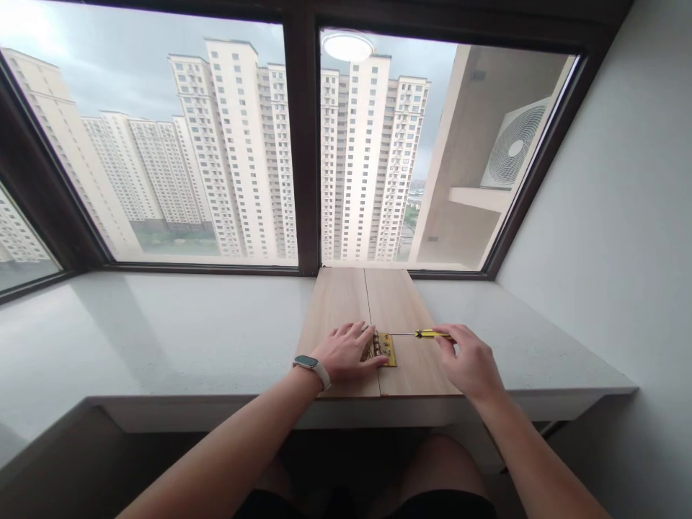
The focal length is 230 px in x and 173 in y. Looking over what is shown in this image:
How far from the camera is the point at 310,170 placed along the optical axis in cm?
66.1

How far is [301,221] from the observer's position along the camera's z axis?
2.480 ft

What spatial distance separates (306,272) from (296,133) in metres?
0.580

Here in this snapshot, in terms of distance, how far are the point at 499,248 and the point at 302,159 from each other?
80.2cm

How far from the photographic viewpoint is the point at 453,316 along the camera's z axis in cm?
75.1

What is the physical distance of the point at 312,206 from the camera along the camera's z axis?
0.727 m

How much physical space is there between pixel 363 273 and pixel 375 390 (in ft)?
1.609

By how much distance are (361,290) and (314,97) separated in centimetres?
70.6

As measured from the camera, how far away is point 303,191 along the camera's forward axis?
0.697m

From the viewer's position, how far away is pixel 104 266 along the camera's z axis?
90.8 cm

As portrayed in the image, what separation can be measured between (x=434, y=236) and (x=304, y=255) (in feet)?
4.034

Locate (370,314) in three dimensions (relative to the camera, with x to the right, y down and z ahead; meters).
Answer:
(0.066, 0.198, 0.612)

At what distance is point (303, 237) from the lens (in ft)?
2.587

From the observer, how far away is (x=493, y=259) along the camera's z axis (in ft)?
2.796

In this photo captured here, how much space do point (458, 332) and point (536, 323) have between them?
511 mm

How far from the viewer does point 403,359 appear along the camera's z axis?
0.476 m

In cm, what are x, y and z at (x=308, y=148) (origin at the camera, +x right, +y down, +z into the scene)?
(-10.3, -41.2, 63.1)

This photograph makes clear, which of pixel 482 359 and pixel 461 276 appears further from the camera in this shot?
pixel 461 276

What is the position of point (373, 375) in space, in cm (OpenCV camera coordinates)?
(5.3, 29.6, 43.6)
